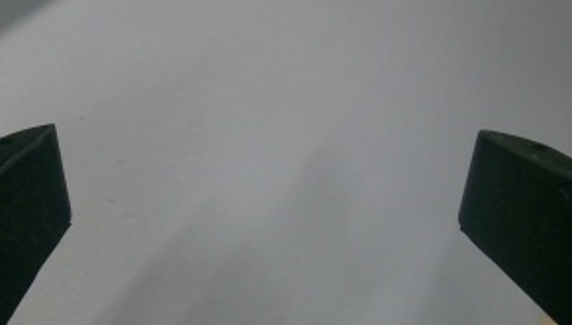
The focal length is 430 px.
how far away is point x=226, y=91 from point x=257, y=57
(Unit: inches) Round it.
1

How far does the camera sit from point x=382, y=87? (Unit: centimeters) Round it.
18

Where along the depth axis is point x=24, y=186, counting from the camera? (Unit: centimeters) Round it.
7

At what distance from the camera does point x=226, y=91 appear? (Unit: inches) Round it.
7

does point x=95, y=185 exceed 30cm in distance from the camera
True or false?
False.

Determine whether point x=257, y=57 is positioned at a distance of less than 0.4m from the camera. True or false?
True.

